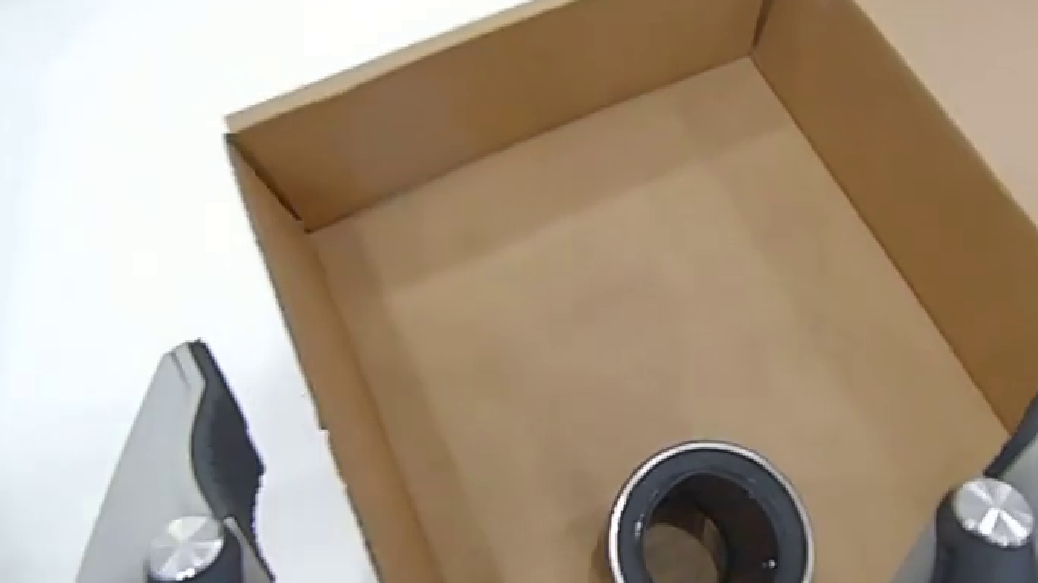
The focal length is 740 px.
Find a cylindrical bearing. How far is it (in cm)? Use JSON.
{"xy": [710, 551], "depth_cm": 23.5}
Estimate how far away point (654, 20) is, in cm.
27.3
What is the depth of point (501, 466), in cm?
25.1
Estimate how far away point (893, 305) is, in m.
0.274
